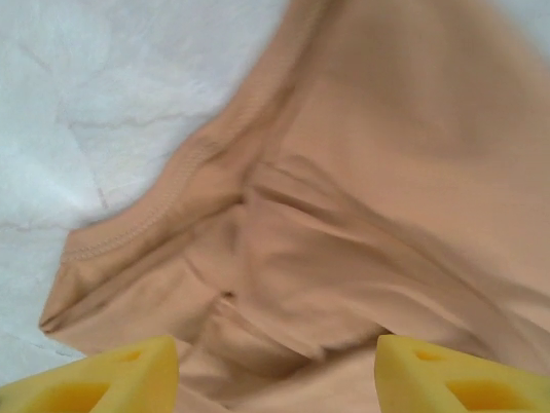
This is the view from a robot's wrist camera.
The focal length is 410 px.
Operator: Am I right that the point at (471,378) is closer to the camera than the point at (67,269), or not?
Robot: Yes.
Operator: Does the camera see the point at (172,191) from a shorter distance than the point at (400,26)?
Robot: No.
Operator: Is the point at (259,268) less than 3 in out from the lens?
Robot: No.
Operator: From this vantage point, how far off is the point at (380,27), in inches? Digits only.
Robot: 6.1
Operator: Estimate how far the point at (400,26) lies from the point at (67,269) in the physical scene. Give it in inches. Digits only.
Robot: 6.9
Operator: Along the viewing direction, how far away is the point at (122,322), in inches? Digits only.
Robot: 7.3
Operator: What's the 3D distance the point at (259,268) to the point at (380,27), in inches? Digits only.
Robot: 4.3
